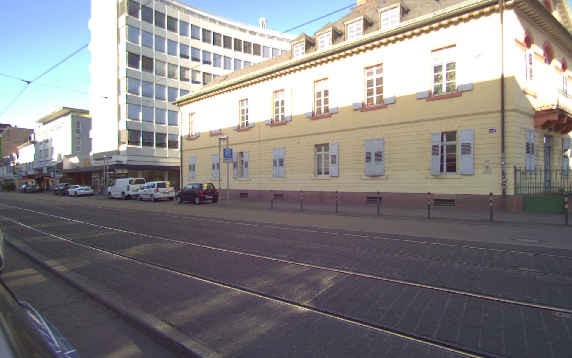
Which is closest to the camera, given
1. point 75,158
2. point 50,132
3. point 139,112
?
point 139,112

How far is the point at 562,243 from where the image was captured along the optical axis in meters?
6.60

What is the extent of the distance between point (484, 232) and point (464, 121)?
746cm

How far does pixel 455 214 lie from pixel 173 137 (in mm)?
37694

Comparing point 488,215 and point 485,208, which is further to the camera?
point 485,208

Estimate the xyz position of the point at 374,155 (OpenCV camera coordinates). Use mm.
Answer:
(5105, -1201, 16379)

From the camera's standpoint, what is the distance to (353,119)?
56.9 ft

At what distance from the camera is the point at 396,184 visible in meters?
15.8

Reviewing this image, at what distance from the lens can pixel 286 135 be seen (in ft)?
67.0

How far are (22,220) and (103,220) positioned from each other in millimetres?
3644

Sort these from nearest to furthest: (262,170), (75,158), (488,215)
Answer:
(488,215), (262,170), (75,158)

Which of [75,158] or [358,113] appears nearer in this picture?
[358,113]

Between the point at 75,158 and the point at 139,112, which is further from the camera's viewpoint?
the point at 75,158

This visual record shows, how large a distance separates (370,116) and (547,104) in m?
7.98

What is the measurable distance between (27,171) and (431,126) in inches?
3410

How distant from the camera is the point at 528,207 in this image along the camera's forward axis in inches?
489

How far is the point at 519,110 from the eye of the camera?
509 inches

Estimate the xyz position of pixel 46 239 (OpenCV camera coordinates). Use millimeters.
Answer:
(-6128, 1540, 7734)

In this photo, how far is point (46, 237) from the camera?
7788 mm

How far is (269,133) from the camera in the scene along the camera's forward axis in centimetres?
2153

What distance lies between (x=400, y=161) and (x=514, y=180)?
4.81 meters

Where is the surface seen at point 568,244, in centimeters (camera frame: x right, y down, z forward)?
(627, 141, 649)

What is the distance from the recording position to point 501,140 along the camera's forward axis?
12.9 meters
